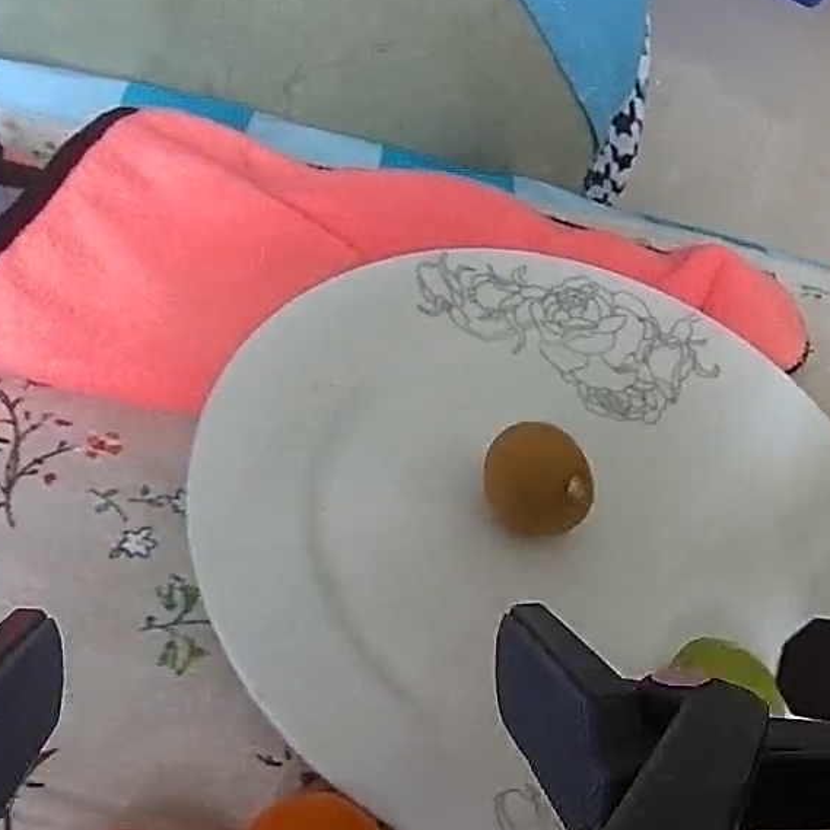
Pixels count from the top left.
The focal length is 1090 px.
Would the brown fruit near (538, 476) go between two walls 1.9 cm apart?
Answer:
No.
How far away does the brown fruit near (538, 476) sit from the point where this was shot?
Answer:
Around 28.4 cm.
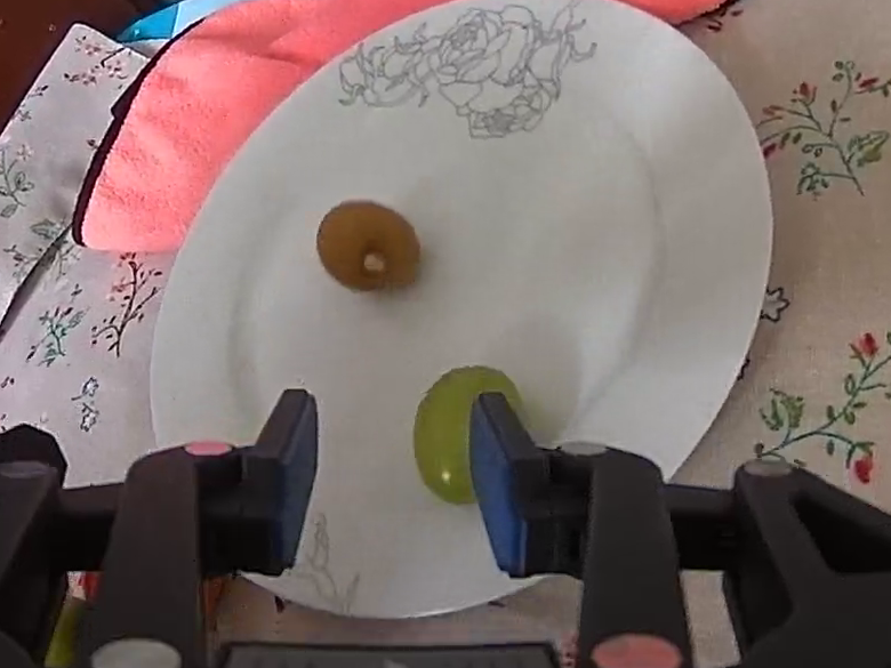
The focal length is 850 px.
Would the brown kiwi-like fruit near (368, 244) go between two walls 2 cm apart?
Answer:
No.
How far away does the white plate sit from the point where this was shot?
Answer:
Around 25.0 cm.
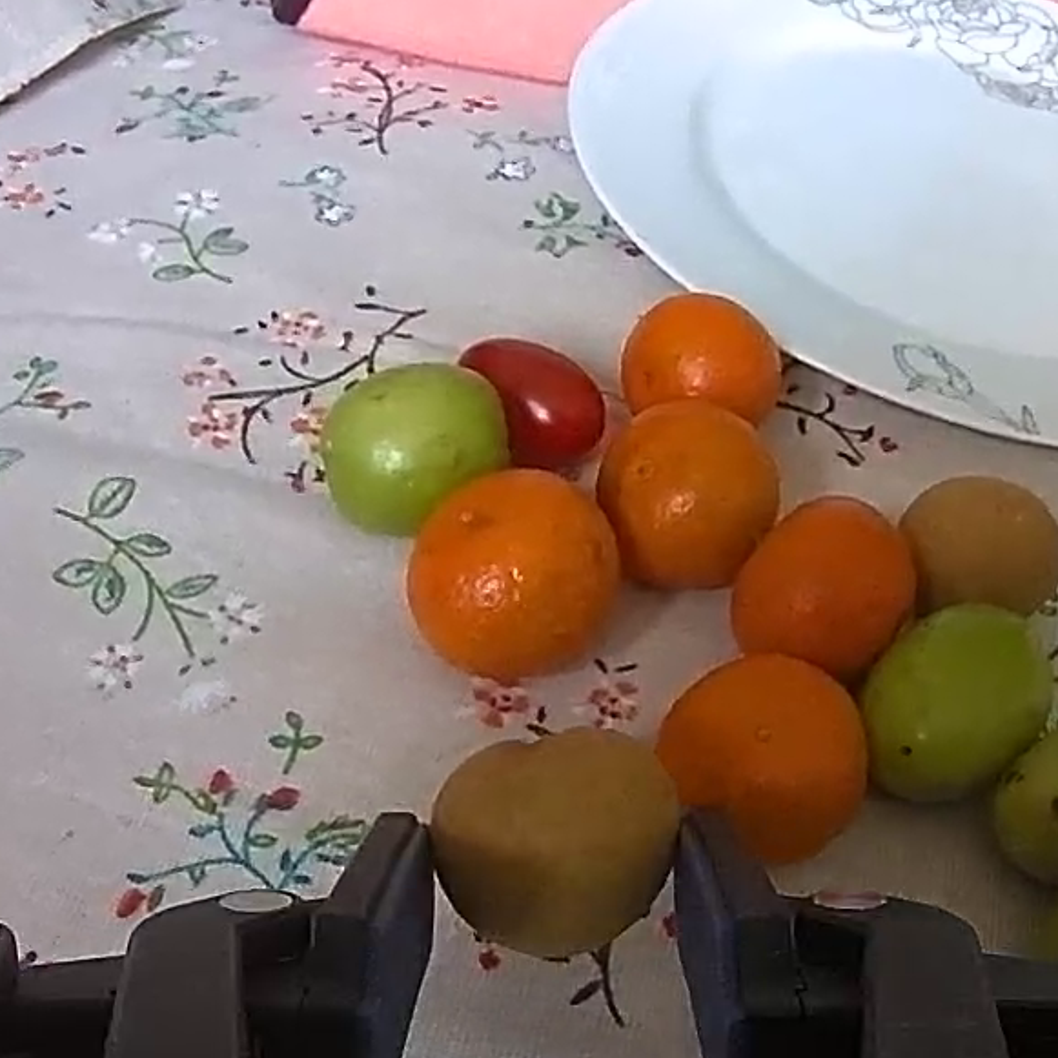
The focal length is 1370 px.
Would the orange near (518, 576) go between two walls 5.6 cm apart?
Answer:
Yes.
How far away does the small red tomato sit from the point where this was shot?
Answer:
Around 24.7 cm.
